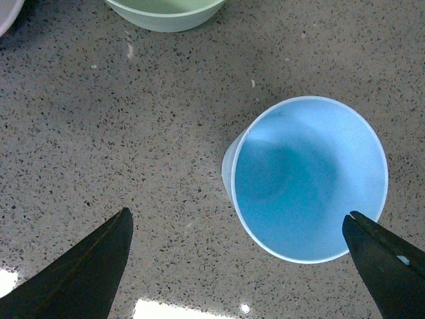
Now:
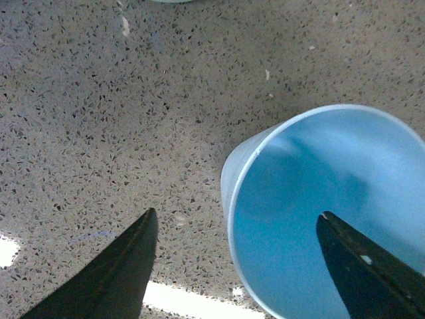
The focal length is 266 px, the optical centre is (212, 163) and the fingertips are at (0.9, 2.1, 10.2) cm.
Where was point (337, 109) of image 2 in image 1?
[300, 102]
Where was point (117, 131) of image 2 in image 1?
[133, 136]
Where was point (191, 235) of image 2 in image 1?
[200, 220]
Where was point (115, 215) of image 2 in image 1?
[135, 207]
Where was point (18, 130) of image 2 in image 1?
[53, 141]
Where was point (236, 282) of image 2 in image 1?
[241, 259]
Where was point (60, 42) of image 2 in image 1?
[85, 69]
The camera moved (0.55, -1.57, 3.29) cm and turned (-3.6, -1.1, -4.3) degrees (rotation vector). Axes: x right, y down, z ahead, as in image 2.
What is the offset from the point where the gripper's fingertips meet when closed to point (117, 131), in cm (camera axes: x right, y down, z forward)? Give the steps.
Match in image 1: (133, 136)
Lens distortion: small
Corrected for the turn = (133, 136) rotated by (3.6, 1.1, 4.3) degrees = (141, 113)
Disparity in x = 141 - 117 = 24 px
Pixels from centre = 141 - 212 = -71 px
Depth = (focal length * move right - pixels from centre * move ahead) / disparity = (266 * 0.55 - (-71) * 3.29) / 24 = (146.3 - (-233.59)) / 24 = 379.89 / 24 = 15.8 cm
Right of the camera = (x - centre x) * depth / focal length = (117 - 212) * 15.8 / 266 = -5.6 cm
Down from the camera = (y - centre y) * depth / focal length = (131 - 163) * 15.8 / 266 = -1.9 cm
Offset = (right, down, depth) - fingertips = (-5.6, -1.9, 15.8) - (0.9, 2.1, 10.2) = (-6.5, -4.0, 5.6) cm
Between the fingers? no
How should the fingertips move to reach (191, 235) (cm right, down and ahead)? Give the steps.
Match in image 1: (200, 220)
Lens distortion: small
Corrected for the turn = (200, 220) rotated by (3.6, 1.1, 4.3) degrees = (202, 202)
Disparity in y = 202 - 235 = -33 px
Pixels from centre = 202 - 163 = 39 px
Depth = (focal length * move down - pixels from centre * move ahead) / disparity = (266 * (-1.57) - 39 * 3.29) / (-33) = (-417.62 - 128.31) / (-33) = -545.93 / (-33) = 16.5 cm
Right of the camera = (x - centre x) * depth / focal length = (191 - 212) * 16.5 / 266 = -1.3 cm
Down from the camera = (y - centre y) * depth / focal length = (235 - 163) * 16.5 / 266 = 4.5 cm
Offset = (right, down, depth) - fingertips = (-1.3, 4.5, 16.5) - (0.9, 2.1, 10.2) = (-2.2, 2.4, 6.3) cm
Between the fingers? no
